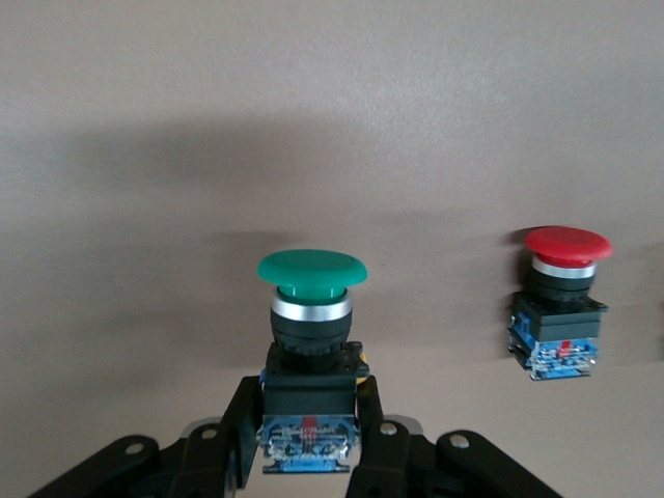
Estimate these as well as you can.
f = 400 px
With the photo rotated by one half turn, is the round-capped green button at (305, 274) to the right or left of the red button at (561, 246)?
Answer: Right
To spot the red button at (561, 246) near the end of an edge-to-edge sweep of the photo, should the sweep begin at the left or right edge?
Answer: Left
